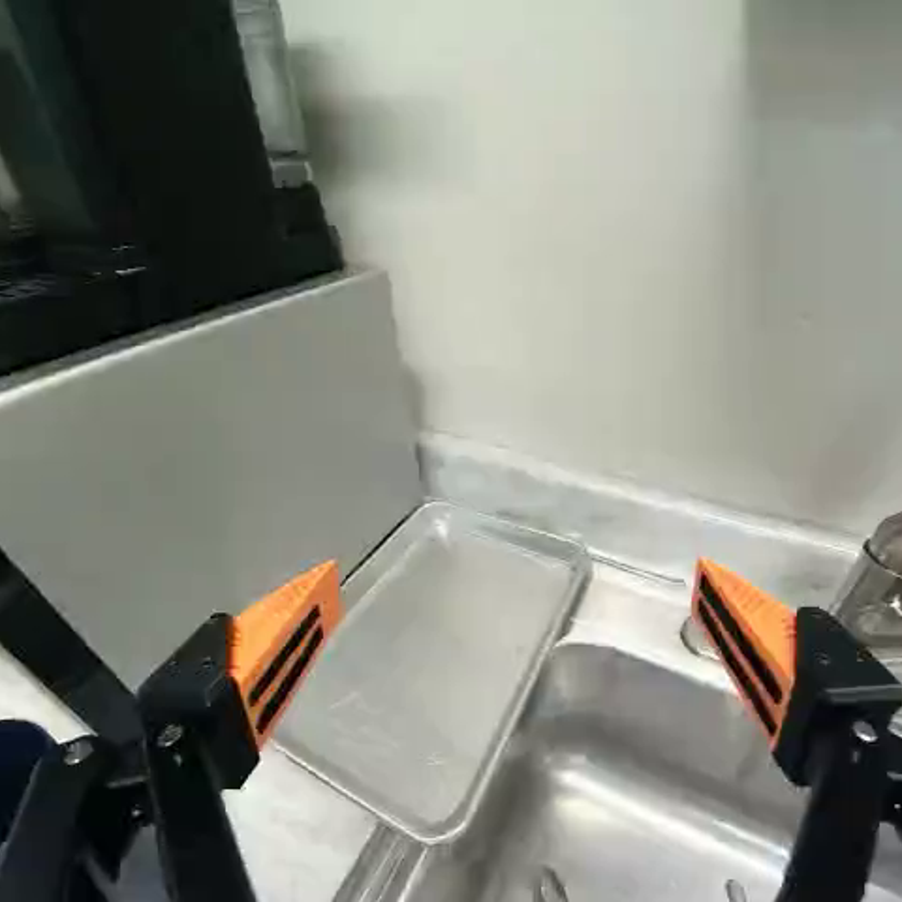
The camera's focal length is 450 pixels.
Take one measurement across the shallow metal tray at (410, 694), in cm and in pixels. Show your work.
True size: about 31.2 cm
Opposite edges: (359, 802), (495, 519)
Size in pixels = sqrt((495 - 359)^2 + (802 - 519)^2) = 314 px
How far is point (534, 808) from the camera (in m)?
0.488
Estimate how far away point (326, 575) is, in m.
0.175
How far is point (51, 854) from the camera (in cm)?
7.9
